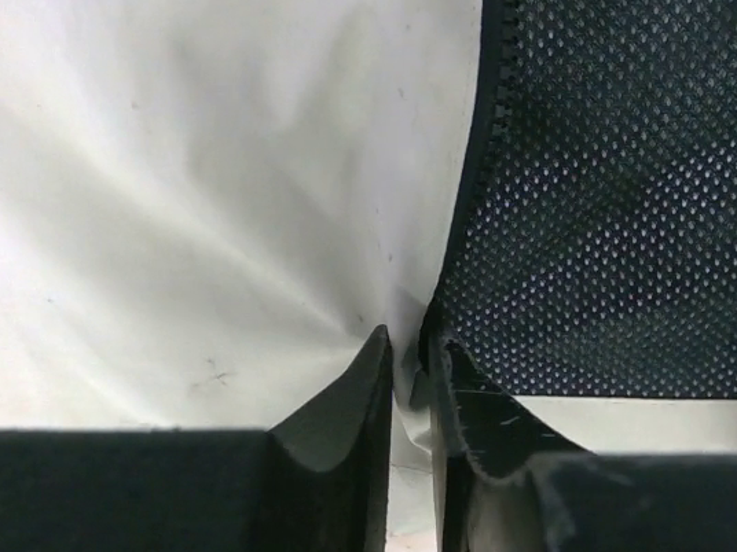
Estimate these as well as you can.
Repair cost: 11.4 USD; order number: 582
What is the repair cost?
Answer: 11.4 USD
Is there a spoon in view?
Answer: No, there isn't.
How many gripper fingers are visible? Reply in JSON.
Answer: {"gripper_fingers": 2}
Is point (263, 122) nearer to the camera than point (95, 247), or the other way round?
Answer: Point (263, 122).
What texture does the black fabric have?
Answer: A mesh with small holes
